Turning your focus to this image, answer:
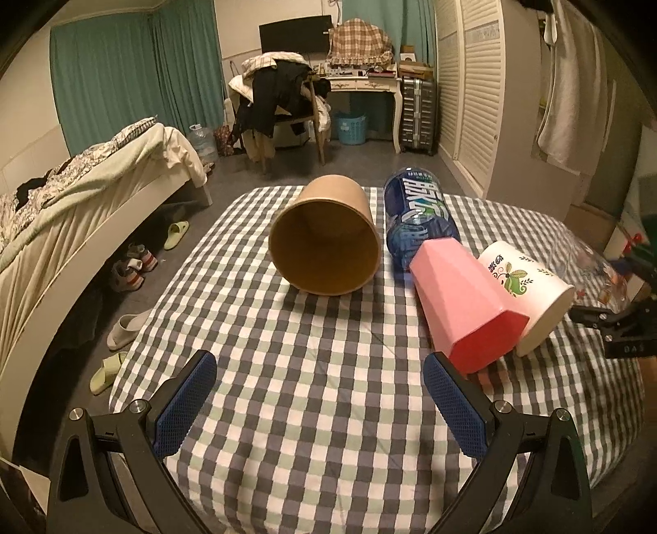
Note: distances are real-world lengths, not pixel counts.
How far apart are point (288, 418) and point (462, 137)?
1943 mm

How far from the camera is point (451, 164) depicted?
1626 mm

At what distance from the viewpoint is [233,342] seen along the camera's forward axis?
19.0cm

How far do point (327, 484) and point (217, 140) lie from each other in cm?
285.1

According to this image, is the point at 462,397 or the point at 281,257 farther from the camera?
the point at 281,257

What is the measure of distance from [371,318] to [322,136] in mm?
1818

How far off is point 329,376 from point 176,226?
57.14 inches

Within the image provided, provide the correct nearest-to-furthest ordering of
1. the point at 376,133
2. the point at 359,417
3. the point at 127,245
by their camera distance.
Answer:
the point at 359,417
the point at 127,245
the point at 376,133

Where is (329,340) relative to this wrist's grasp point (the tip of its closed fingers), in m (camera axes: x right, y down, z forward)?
(0.007, 0.010, 0.056)

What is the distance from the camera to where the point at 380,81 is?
155.9 cm

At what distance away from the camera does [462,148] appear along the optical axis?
1427 millimetres

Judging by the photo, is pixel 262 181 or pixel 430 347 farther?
pixel 262 181

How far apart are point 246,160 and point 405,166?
4.685ft

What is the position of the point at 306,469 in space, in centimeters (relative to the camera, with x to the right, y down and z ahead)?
(-0.8, 11.1, 11.9)

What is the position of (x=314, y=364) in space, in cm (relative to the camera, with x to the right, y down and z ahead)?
(-0.4, 5.9, 17.3)

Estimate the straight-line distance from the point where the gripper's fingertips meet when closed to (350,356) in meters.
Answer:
0.054

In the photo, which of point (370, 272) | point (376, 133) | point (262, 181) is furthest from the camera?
point (376, 133)

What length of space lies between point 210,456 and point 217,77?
11.081 feet

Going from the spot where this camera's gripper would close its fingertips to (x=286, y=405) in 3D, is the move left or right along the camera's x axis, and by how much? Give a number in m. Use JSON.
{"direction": "left", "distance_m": 0.022}

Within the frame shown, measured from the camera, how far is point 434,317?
15.6cm

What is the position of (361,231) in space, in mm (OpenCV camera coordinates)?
(39, -47, 236)

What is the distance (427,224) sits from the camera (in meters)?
0.188

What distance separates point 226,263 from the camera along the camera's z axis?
0.258 m

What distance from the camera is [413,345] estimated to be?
0.177m

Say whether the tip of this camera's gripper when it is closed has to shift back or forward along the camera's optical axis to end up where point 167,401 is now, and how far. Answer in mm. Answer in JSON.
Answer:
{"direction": "back", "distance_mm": 64}

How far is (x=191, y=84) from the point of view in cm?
213.4

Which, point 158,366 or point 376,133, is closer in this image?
point 158,366
